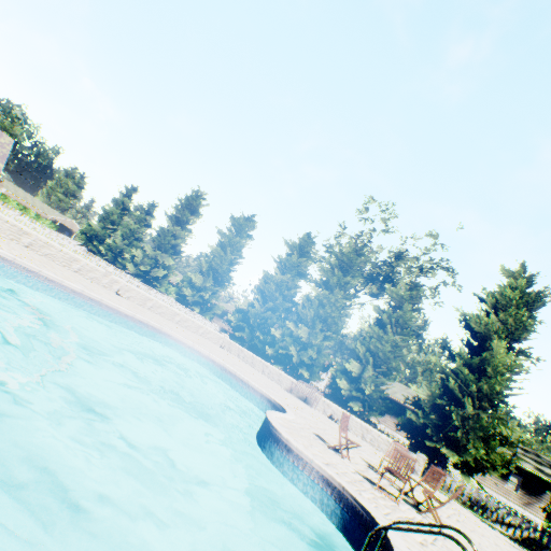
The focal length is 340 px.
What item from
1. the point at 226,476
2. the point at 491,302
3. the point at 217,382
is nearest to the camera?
the point at 226,476

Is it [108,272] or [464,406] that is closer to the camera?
[108,272]

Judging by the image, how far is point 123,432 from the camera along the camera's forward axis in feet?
32.0

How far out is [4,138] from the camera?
37.9 metres

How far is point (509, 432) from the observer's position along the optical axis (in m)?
18.1

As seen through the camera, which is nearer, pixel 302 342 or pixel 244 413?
pixel 244 413

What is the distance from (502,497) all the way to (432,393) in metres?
23.3

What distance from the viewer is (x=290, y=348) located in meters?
23.4

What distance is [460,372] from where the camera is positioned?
65.9ft

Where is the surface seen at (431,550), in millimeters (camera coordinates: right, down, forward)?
(2710, 4835, 6313)

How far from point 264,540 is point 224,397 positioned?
8.15m

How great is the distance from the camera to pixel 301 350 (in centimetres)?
2519

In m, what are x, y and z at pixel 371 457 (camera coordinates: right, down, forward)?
(3.76, 7.22, 14.01)

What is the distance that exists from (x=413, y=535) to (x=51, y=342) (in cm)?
1238

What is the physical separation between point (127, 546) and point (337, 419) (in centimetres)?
1570

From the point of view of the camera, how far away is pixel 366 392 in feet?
71.3

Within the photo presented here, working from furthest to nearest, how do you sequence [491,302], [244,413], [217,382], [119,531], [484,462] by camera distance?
[491,302] > [484,462] > [217,382] > [244,413] > [119,531]

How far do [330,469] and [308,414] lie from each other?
8.43 m

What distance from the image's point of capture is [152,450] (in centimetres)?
975

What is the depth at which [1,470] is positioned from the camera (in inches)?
227

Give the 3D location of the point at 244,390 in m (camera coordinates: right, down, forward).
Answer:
(-1.38, 4.98, 15.00)

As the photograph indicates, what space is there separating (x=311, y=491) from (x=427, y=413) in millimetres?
14522

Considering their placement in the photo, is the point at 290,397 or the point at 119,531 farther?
the point at 290,397
